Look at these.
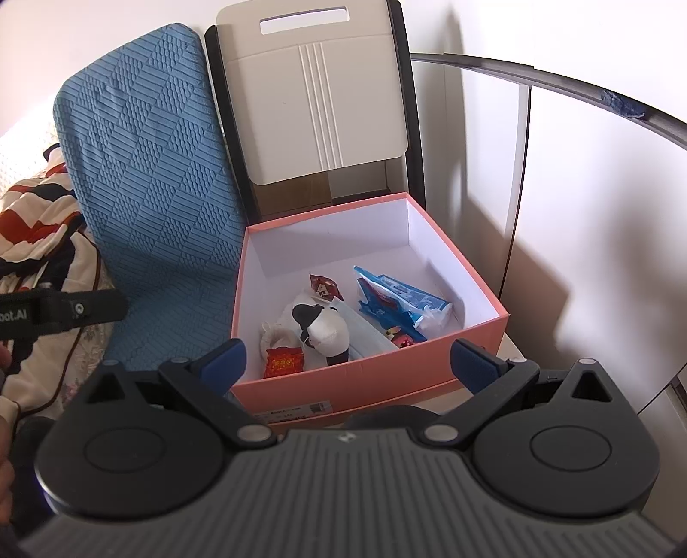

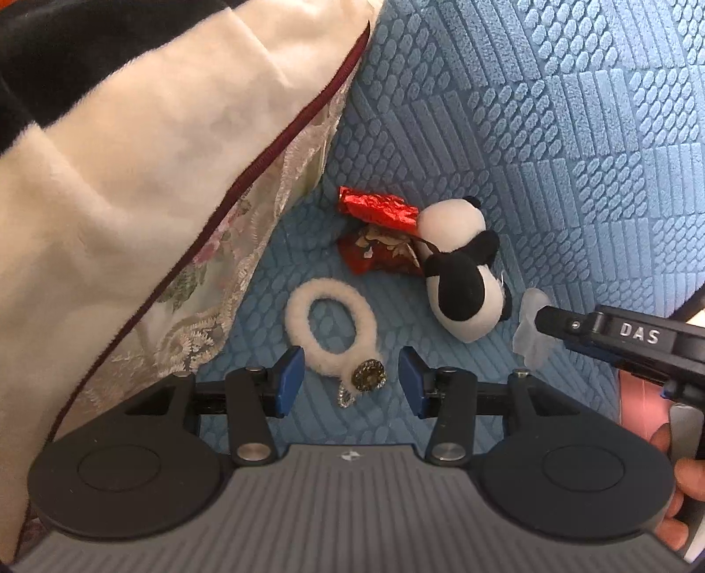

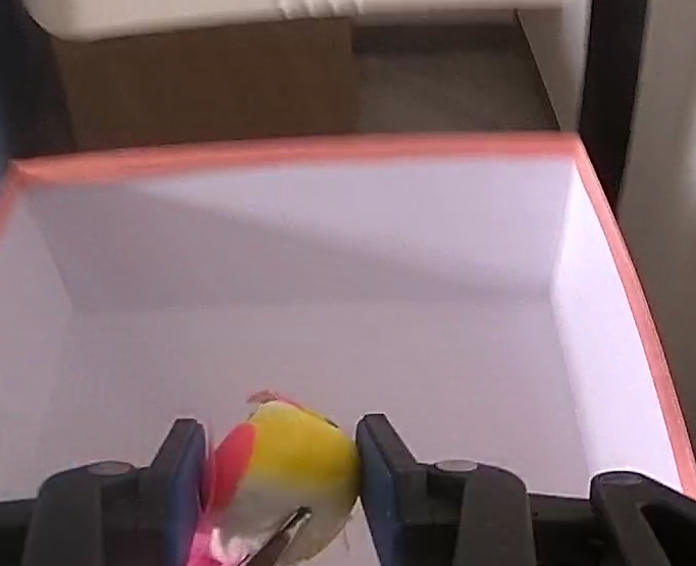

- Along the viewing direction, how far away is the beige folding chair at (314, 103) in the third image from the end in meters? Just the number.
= 0.497
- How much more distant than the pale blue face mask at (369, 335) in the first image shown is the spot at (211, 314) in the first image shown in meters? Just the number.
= 0.132
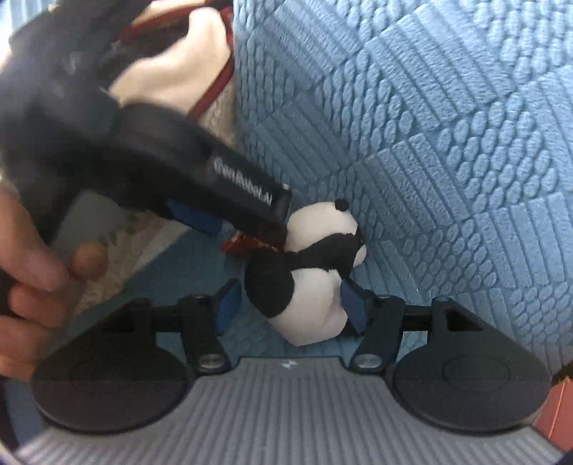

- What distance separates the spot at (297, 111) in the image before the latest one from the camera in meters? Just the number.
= 0.948
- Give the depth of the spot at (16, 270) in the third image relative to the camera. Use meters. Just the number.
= 0.374
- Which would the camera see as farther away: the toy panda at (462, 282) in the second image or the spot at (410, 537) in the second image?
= toy panda at (462, 282) in the second image
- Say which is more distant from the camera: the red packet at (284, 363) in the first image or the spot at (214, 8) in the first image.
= spot at (214, 8) in the first image
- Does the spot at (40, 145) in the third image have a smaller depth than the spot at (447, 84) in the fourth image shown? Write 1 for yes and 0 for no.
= 0
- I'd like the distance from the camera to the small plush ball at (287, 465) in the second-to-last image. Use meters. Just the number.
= 0.129
